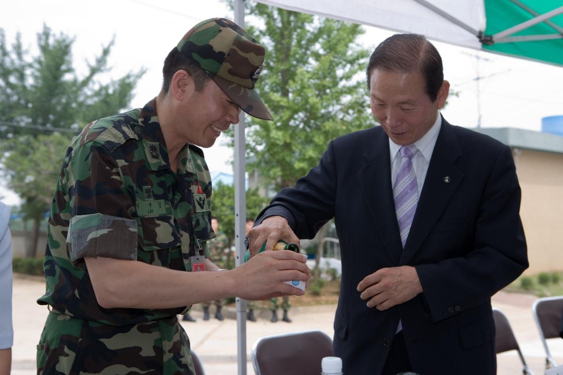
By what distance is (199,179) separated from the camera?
1768 millimetres

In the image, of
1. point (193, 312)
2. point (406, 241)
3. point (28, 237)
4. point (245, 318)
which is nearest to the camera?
point (406, 241)

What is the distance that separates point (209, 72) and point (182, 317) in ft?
33.7

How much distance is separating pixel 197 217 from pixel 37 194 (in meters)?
18.0

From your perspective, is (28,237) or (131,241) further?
(28,237)

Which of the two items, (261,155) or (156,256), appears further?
(261,155)

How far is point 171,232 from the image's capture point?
148cm

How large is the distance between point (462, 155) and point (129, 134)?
3.43 ft

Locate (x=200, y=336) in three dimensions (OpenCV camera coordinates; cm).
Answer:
(-147, 272, 975)

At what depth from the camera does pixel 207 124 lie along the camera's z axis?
58.0 inches

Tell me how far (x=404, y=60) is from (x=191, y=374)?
114cm

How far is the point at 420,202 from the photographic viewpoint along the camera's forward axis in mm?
1702

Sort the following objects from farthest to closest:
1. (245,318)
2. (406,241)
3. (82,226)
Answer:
(245,318) → (406,241) → (82,226)

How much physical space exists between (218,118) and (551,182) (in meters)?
18.8

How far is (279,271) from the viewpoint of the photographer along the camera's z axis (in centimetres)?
139

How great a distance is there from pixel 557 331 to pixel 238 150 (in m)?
2.52

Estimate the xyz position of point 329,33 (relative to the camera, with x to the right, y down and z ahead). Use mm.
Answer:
(1196, -3823, 13297)

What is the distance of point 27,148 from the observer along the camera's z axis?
18094mm

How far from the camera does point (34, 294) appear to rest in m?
16.2

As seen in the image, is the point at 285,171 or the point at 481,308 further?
the point at 285,171

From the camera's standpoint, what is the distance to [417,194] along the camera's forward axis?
1.77m

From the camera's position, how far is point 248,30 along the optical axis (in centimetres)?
1249

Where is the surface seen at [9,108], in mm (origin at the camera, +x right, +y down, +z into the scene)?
(-9590, -2795, 18906)
